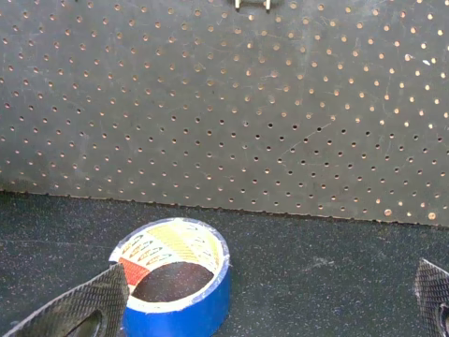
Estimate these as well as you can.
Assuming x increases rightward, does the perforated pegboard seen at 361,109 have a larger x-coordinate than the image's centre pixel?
Yes

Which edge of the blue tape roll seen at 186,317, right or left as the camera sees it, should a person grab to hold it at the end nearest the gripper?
Right

